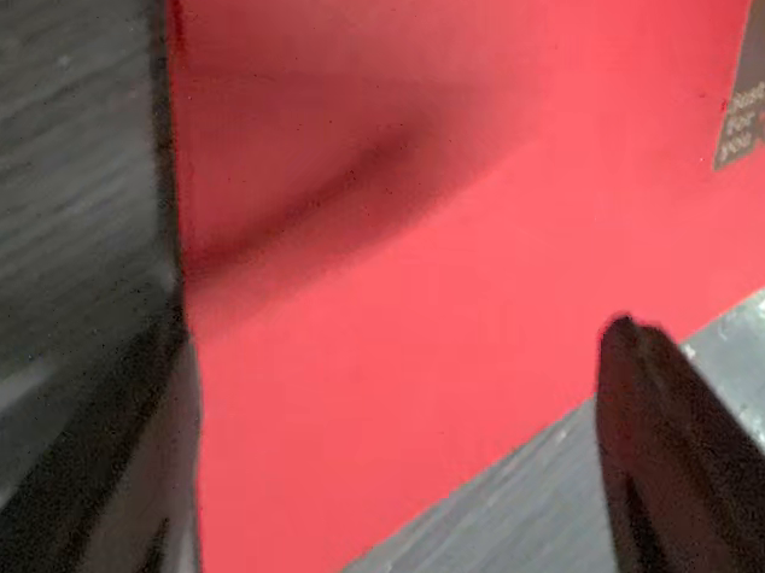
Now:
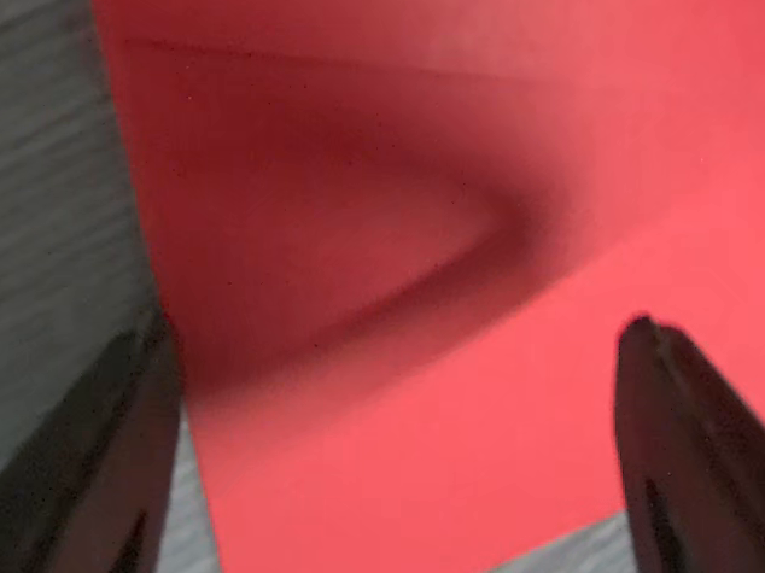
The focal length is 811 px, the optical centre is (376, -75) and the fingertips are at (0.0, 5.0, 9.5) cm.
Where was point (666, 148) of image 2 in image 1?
[596, 133]
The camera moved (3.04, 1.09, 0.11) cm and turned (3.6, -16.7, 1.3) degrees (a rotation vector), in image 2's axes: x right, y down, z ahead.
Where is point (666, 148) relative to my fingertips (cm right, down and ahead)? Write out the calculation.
Match in image 1: (596, 133)
Lens distortion: small
With the camera's turn undone = (596, 133) rotated by (-3.6, 16.7, -1.3) degrees = (895, 213)
Shift in x = 895 - 666 = 229 px
Pixels from centre = 895 - 376 = 519 px
Depth = (focal length * move right - pixels from centre * move ahead) / shift = (811 * 3.04 - 519 * 0.11) / 229 = (2465.44 - 57.09) / 229 = 2408.35 / 229 = 10.5 cm
Right of the camera: about 3.7 cm
Down from the camera: about 2.7 cm
From the fingertips = (right, down, depth) - fingertips = (3.7, 2.7, 10.5) - (0.0, 5.0, 9.5) = (3.7, -2.3, 1.0) cm
Is that point where the fingertips would close? no
